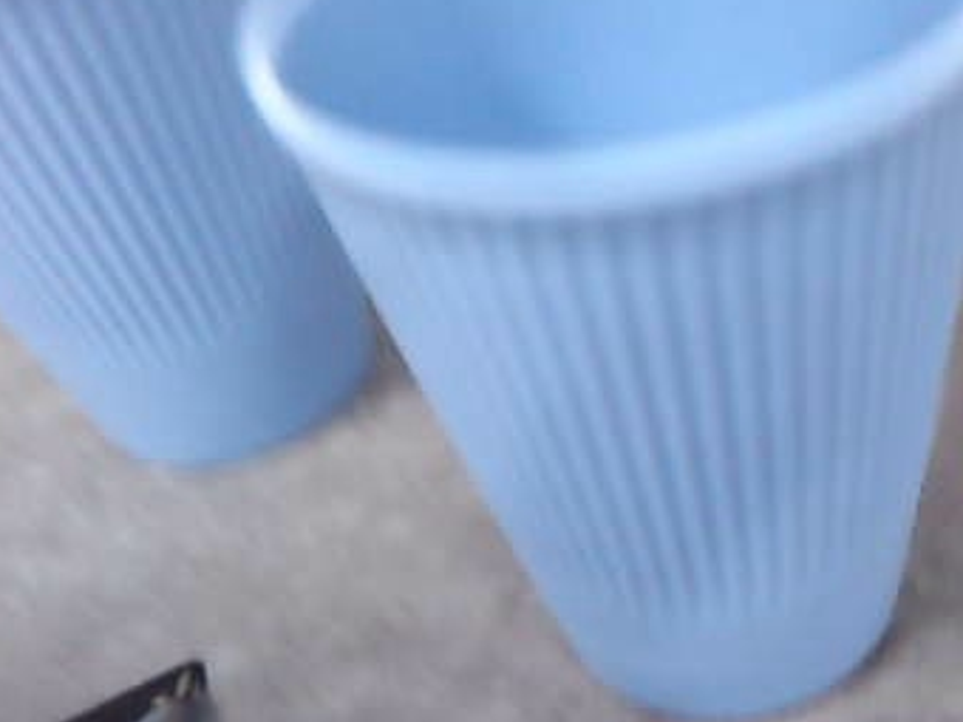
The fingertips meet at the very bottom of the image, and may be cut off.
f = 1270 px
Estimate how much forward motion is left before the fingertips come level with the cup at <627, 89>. About 71 mm.
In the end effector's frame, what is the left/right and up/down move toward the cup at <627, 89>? Left by 6 mm, then up by 55 mm.
